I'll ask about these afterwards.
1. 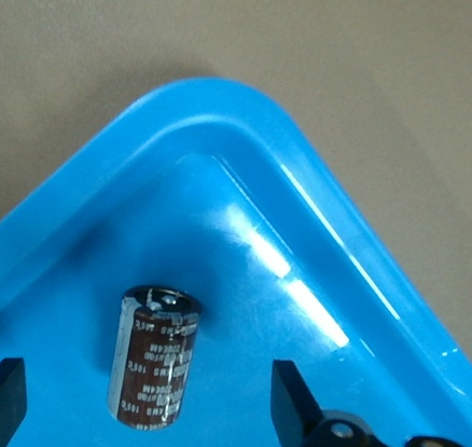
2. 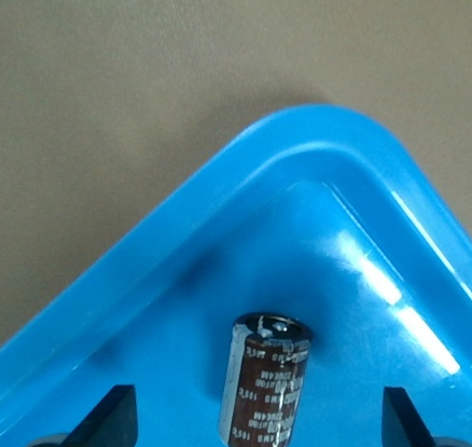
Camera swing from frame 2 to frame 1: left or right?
right
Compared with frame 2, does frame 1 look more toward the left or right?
right
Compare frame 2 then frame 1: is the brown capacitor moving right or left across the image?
left
